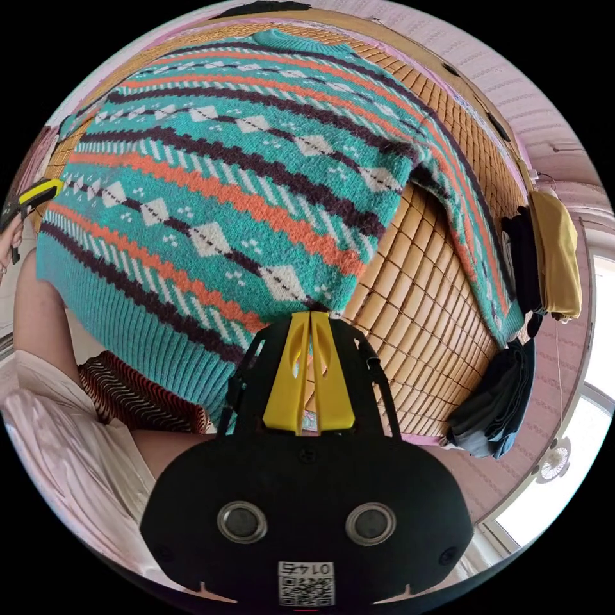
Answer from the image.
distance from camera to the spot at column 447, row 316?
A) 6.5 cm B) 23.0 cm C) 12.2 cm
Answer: B
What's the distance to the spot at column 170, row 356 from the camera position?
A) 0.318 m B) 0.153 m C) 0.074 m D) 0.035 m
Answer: B
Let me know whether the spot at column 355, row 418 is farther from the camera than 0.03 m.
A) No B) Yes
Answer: B
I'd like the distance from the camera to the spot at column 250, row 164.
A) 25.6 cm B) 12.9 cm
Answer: B
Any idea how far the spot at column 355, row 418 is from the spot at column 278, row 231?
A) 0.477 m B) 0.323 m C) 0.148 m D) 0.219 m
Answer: C
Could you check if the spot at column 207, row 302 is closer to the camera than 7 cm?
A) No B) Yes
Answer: A
